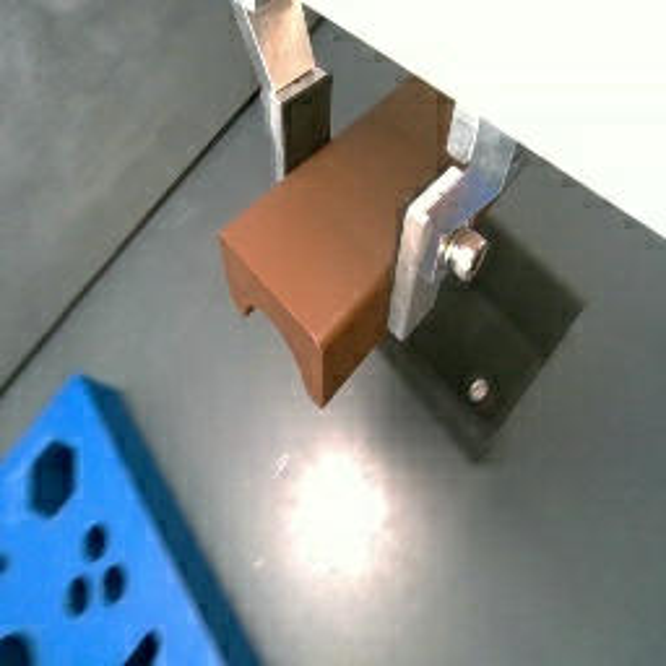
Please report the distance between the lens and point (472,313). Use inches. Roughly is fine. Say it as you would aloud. Twelve inches
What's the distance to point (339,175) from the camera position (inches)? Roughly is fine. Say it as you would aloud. Six inches
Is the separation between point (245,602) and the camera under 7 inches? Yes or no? No
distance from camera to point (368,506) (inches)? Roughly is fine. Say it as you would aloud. Twelve inches
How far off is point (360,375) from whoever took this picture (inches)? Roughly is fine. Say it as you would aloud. Thirteen inches
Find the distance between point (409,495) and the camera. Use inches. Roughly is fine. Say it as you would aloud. Eleven inches
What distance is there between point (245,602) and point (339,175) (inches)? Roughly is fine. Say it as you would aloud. Ten inches
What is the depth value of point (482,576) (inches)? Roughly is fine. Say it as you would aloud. Eleven inches
